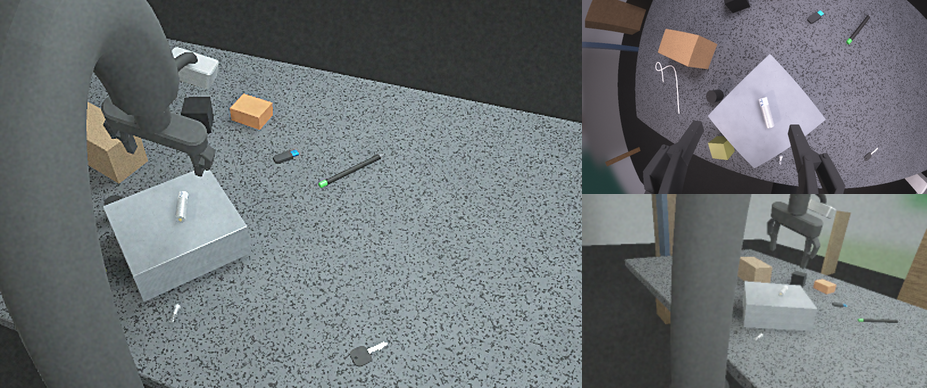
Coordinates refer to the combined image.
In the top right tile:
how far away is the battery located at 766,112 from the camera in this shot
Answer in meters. 0.194 m.
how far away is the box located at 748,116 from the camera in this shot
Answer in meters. 0.217 m.
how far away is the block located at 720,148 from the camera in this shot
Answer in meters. 0.265 m.
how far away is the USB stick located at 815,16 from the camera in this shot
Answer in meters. 0.213 m.
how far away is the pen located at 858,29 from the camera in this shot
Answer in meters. 0.187 m.
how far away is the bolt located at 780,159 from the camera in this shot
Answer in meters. 0.271 m.
